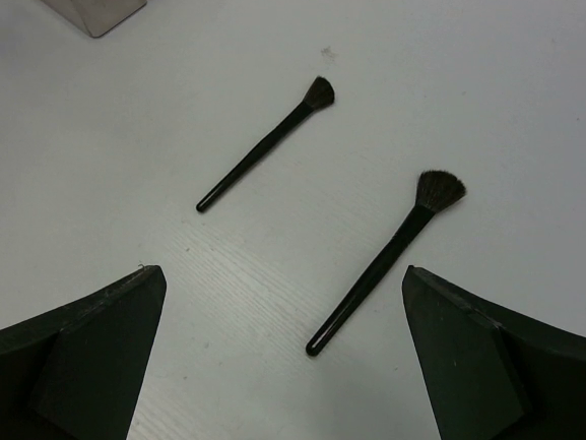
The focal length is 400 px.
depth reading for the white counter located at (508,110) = 39 centimeters
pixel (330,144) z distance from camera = 36 centimeters
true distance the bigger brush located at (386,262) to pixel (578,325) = 15 centimeters
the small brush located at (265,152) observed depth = 35 centimeters
